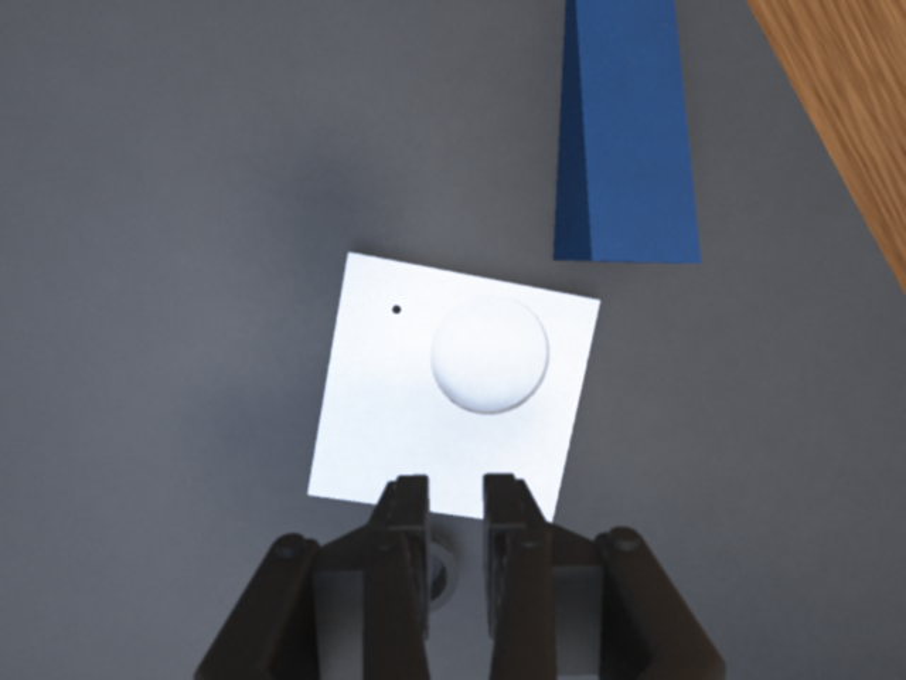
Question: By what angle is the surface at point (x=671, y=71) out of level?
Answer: 20 deg

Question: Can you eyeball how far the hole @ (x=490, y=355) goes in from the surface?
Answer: 0.3in

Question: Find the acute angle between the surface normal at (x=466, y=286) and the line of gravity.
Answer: 0 deg

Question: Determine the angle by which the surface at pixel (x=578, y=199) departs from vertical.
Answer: 0 deg

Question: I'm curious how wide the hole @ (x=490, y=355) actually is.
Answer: 2.0in

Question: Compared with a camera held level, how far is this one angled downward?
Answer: 80 deg

